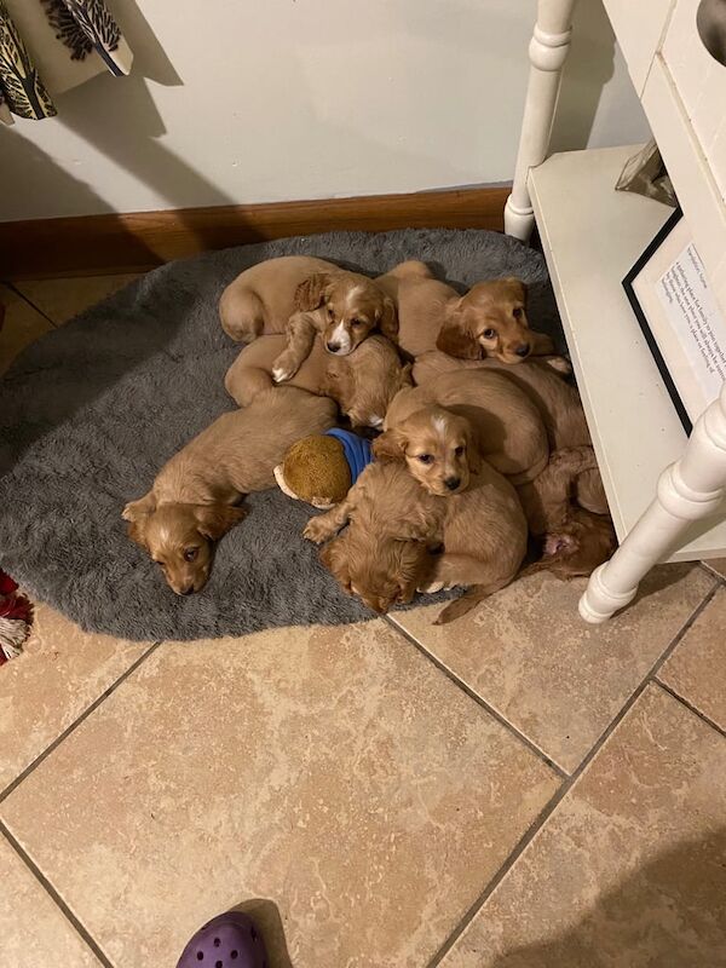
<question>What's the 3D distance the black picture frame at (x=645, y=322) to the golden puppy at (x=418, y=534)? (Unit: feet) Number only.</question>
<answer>1.3</answer>
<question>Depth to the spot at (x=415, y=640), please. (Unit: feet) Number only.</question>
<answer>4.6</answer>
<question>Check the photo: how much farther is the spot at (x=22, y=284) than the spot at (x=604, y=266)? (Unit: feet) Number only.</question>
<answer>1.2</answer>
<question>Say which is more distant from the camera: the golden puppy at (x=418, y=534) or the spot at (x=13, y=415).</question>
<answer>spot at (x=13, y=415)</answer>
